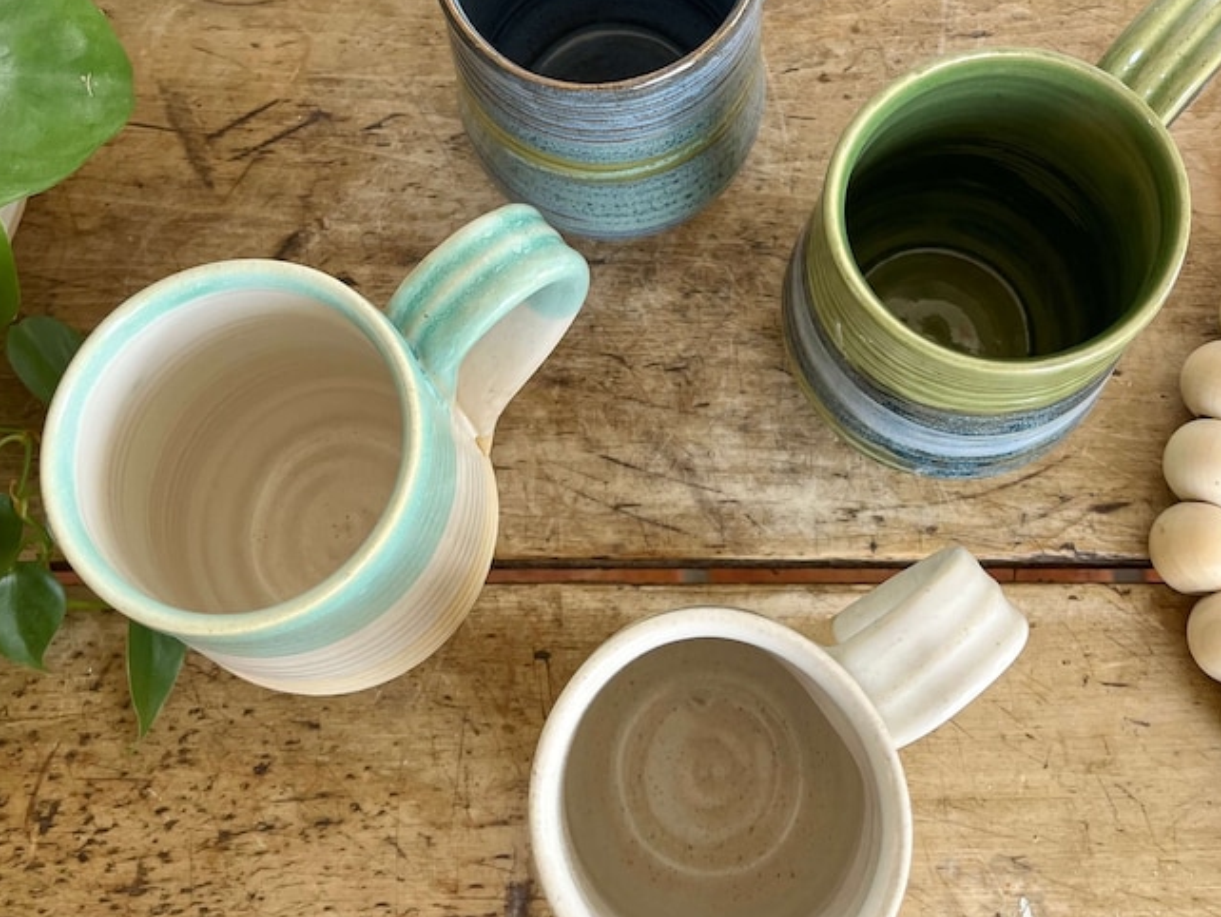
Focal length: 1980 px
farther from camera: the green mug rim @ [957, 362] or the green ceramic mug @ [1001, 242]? The green ceramic mug.
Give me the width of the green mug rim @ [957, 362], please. 8.5 cm.
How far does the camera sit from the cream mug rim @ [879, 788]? 42.3 cm.
